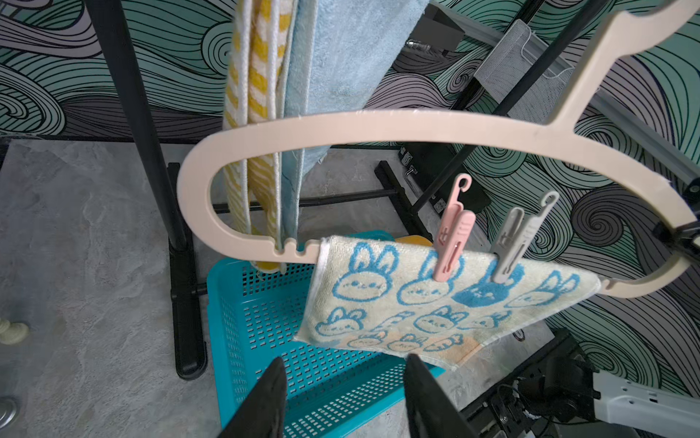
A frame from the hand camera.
how far do my fingers have to go to hit the pink clothespin at (458, 218), each way
I need it in centimetres. No need to be exact. Don't use digits. Answer: Right by eight centimetres, up by one centimetre, forward by ten centimetres.
how far do my fingers have to go to hit the teal basket at (343, 385), each way
I need it in centimetres. No need to be exact. Don't use digits. Answer: Left by zero centimetres, down by thirty-three centimetres, forward by twenty centimetres.
What distance along the pointing axis separates the jaws from the bunny towel at (377, 304) (centimetres)? No need to be exact. Don't use digits. Answer: Eleven centimetres.
For alignment with the bunny towel at (377, 304), is a rightward move of the end effector required? Answer yes or no. Answer: Yes.
Determine the axial distance between the fingertips and the white pin at (516, 233). I need it in centimetres. No need to be exact. Don't use digits. Answer: Eleven centimetres.
how much do we shift the wrist sideways to center the fingers on the white pin at (516, 233)
I need it in centimetres. No need to be exact. Don't use digits. Answer: Right by fourteen centimetres.
